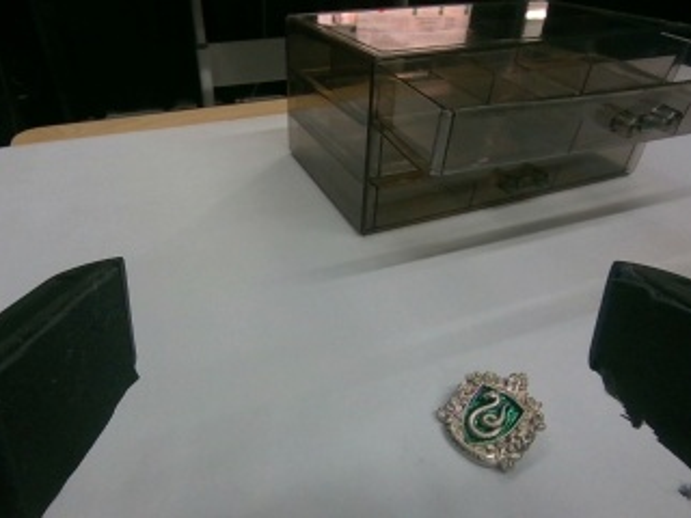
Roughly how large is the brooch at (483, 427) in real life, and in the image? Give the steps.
True span ≈ 3.5 cm
Edge pixels: (461, 450), (525, 386)
Apparent span = √((525 - 461)² + (450 - 386)²) = 91 px
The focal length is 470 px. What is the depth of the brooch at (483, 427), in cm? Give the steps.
Depth = focal length × true span / apparent span = 470 × 3.5 / 91 = 18.1 cm
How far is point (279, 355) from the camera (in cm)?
21.8
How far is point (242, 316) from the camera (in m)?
0.24
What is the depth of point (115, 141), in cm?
40.3
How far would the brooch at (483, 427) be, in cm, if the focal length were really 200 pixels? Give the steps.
Depth = focal length × true span / apparent span = 200 × 3.5 / 91 = 7.7 cm
